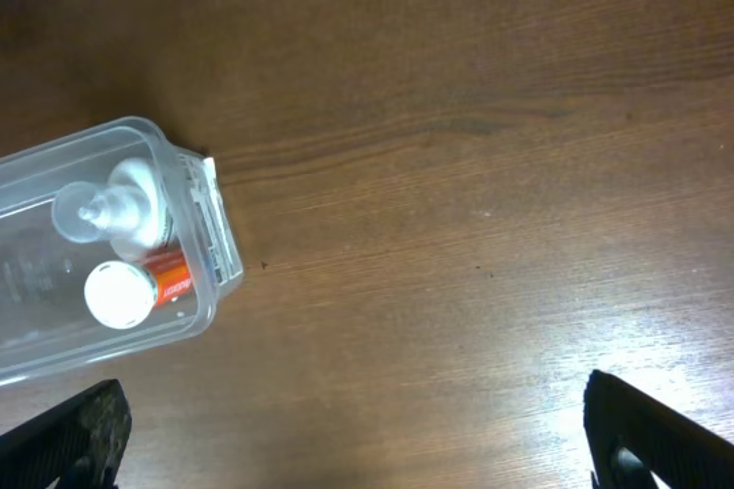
The left-right offset of the white cap at (120,291) with respect to the end effector is 108 mm to the left.
